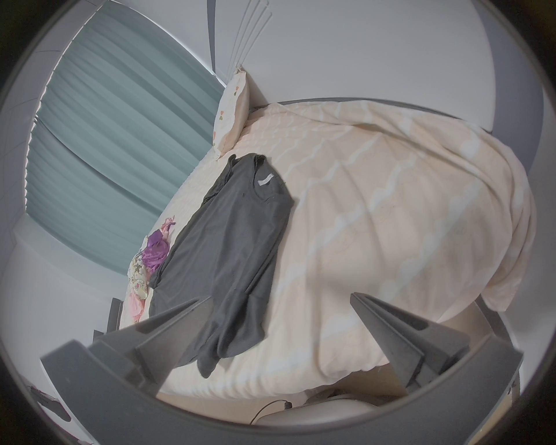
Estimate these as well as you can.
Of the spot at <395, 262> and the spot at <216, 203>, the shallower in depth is the spot at <395, 262>.
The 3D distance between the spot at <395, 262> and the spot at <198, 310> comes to 0.150 m.
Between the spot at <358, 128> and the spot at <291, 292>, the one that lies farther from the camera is the spot at <358, 128>.
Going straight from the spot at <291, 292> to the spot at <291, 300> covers 0.009 m.
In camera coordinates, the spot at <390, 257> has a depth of 0.109 m.
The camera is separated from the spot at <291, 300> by 0.143 m.
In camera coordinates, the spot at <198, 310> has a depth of 0.072 m.
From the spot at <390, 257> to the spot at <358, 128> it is 0.230 m.
